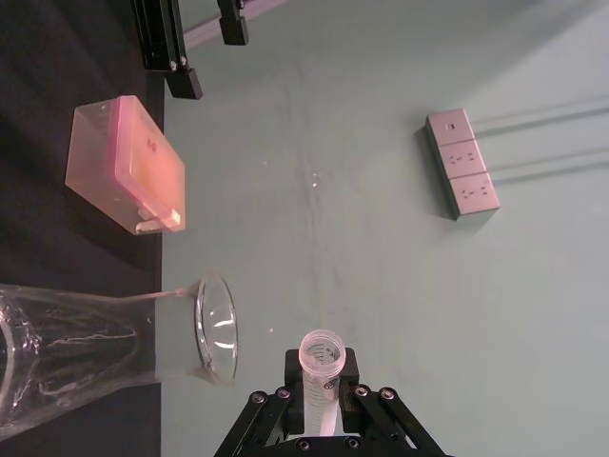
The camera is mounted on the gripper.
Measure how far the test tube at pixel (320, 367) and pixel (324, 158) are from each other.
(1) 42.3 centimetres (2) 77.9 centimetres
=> 2
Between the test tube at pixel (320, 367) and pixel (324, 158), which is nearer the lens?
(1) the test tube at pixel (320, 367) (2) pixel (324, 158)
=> 1
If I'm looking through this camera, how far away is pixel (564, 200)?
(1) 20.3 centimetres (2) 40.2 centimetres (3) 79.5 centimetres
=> 3
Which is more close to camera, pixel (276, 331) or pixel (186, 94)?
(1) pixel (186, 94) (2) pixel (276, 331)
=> 1
